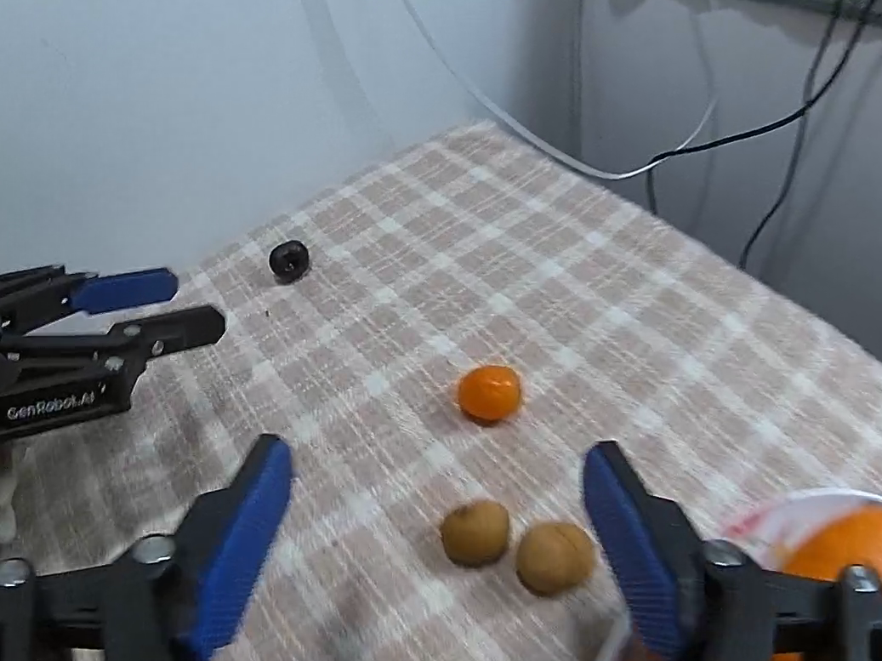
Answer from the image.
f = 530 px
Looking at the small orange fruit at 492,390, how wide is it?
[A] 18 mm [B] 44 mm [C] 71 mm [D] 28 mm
D
